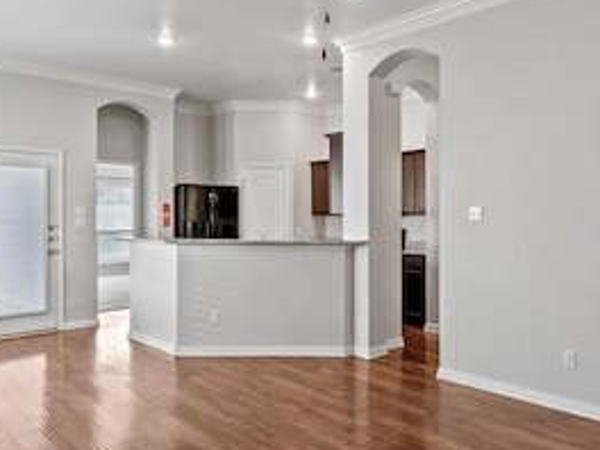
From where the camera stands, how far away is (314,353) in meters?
5.37

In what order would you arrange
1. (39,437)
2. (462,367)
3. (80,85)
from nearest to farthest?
(39,437) → (462,367) → (80,85)

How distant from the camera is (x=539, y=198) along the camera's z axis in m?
3.85

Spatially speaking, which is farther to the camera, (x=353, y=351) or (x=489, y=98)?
(x=353, y=351)

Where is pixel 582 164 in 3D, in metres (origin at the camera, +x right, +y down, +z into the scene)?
(1.86, -0.39, 3.61)

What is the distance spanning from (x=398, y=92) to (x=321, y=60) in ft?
3.31

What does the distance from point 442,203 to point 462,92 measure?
0.89 metres

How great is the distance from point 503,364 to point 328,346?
1.74m

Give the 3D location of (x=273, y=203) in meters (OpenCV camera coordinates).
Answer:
(-0.34, -0.32, 8.67)

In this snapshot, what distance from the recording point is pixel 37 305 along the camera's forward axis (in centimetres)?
670

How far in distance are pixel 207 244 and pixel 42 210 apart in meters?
2.35

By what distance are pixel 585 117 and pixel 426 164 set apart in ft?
10.5

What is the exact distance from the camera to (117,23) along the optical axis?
5071mm

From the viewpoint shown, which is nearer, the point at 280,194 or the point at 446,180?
the point at 446,180

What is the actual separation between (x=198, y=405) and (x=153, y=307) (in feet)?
7.02

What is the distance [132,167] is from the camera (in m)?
8.28

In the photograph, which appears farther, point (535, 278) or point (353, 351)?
point (353, 351)

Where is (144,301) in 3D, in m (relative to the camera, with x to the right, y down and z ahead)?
(-1.58, 0.79, 6.19)

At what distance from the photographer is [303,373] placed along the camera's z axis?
479cm

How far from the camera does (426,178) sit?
6780 millimetres

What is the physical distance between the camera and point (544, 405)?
151 inches

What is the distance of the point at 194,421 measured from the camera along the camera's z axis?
148 inches

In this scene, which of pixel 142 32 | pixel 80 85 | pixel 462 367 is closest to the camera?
pixel 462 367
